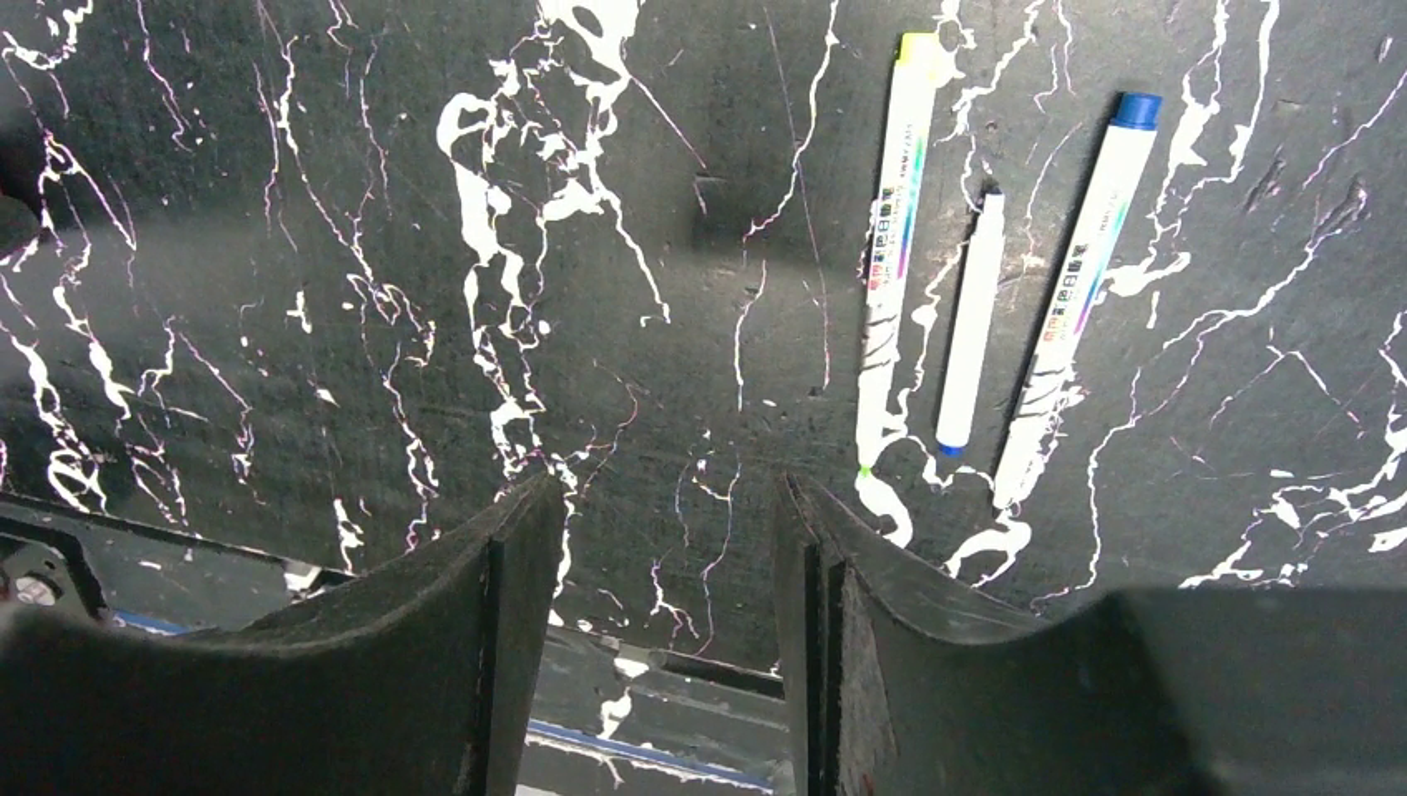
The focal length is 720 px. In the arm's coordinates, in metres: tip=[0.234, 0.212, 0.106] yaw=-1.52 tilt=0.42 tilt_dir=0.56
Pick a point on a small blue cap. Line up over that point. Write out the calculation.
Small blue cap: at (1135, 116)
Spot straight below the gripper: (735, 319)
Gap right in the picture ≈ 0.100 m
Gap up in the picture ≈ 0.064 m
Picture right, in the arm's axes = (cos(yaw), sin(yaw)) = (cos(-1.52), sin(-1.52)) = (0.051, -0.999)
Picture up, in the arm's axes = (-sin(yaw), cos(yaw)) = (0.999, 0.051)
Move = gap right × picture right + gap up × picture up = 0.100 × (0.051, -0.999) + 0.064 × (0.999, 0.051) = (0.069, -0.097) m
Goal = tip + move = (0.234, 0.212) + (0.069, -0.097) = (0.303, 0.115) m
Length of the move = √(0.069² + (-0.097)²) = 0.119 m
Lined up before the move (within 0.02 m)? 0.119 ≥ 0.02, so no
